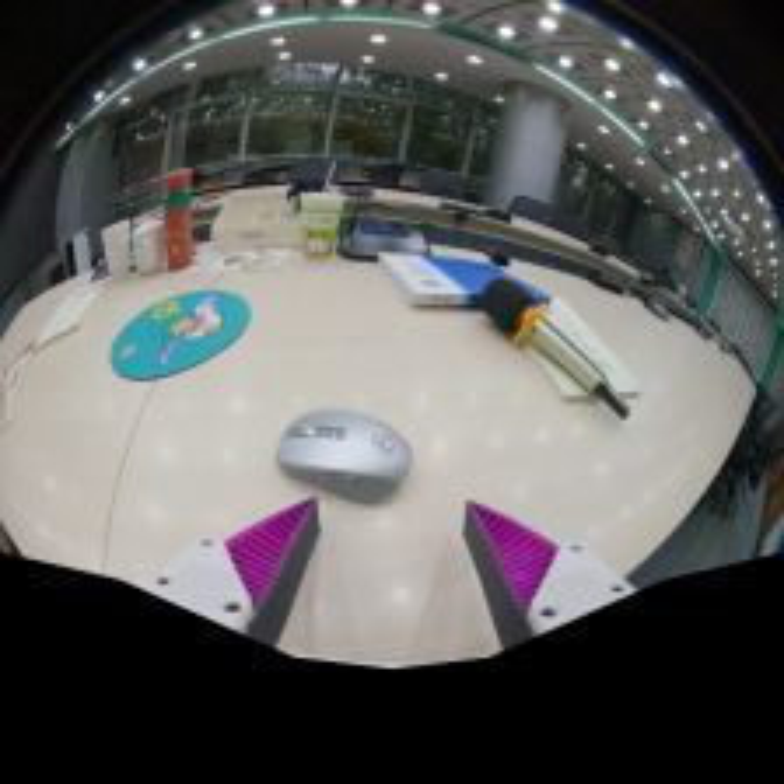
Input: 0.03 metres wide hole, the mouse located at (351, 456) pass or not
Reply YES or NO.
Output: NO
Input: If you measured from the camera, would the round teal disc or the mouse located at (351, 456) be closer?
Output: mouse
